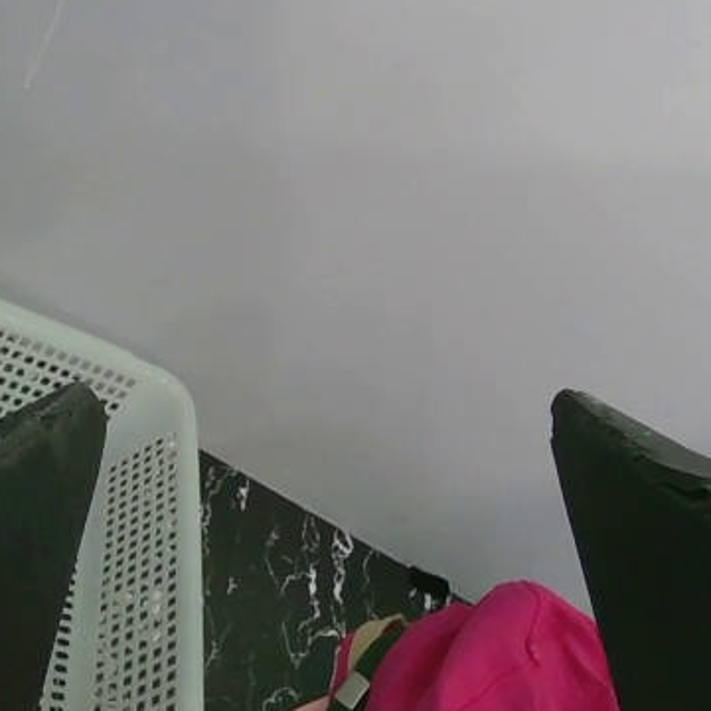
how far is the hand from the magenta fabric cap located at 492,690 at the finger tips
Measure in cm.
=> 37.2 cm.
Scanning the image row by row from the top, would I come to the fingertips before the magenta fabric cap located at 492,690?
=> Yes.
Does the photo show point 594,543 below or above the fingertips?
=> Below.
